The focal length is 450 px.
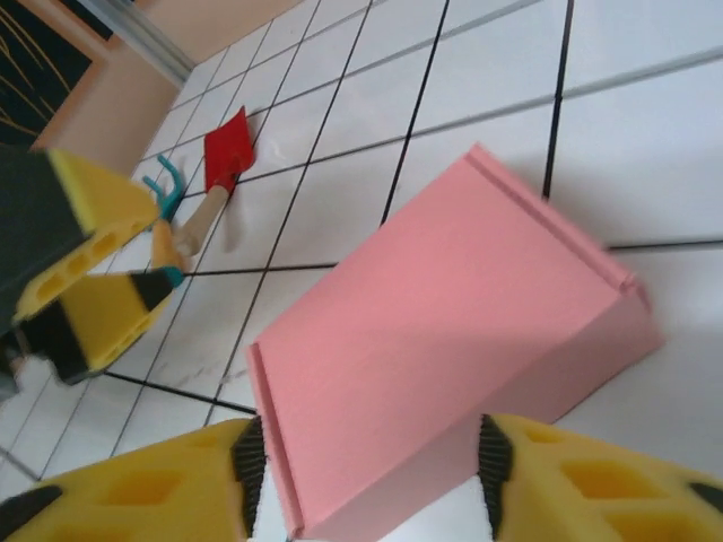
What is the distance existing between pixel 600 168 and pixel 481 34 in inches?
6.41

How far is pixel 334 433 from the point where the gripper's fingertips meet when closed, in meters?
0.09

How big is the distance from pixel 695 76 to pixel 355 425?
0.724ft

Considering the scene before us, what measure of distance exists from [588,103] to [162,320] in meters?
0.36

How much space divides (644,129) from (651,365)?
11.5 cm

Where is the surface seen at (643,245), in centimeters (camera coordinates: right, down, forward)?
(11.7, -1.3, 18.4)

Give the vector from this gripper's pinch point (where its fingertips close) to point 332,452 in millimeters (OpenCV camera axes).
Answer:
(-13, 35, 82)

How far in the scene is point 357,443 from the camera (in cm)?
17.1

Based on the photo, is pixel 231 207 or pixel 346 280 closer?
pixel 346 280

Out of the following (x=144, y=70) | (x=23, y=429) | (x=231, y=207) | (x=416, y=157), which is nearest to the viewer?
(x=416, y=157)

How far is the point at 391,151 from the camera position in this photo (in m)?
0.31

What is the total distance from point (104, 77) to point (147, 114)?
78 millimetres

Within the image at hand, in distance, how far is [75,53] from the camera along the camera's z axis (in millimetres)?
669

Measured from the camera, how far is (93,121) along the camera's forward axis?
68.0 centimetres

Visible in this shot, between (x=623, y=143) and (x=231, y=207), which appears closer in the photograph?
(x=623, y=143)

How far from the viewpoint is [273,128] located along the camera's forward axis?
44.6 centimetres

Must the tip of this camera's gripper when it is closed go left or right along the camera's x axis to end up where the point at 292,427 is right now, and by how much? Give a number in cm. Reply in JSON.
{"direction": "left", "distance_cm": 3.2}

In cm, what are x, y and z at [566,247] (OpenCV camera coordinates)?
(7.3, -1.0, 15.7)

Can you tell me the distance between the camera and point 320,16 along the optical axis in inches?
20.23

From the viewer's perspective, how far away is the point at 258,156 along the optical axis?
43.6cm

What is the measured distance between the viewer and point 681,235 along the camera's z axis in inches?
6.96

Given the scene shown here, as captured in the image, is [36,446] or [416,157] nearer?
[416,157]

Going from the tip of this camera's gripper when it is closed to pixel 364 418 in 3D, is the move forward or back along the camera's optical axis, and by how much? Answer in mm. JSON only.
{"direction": "forward", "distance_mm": 81}

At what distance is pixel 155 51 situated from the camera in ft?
2.45

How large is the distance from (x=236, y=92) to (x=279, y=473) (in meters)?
0.50

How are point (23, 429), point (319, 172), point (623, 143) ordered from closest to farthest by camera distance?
point (623, 143)
point (319, 172)
point (23, 429)

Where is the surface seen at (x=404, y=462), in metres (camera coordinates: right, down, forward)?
(0.016, 0.066, 0.158)
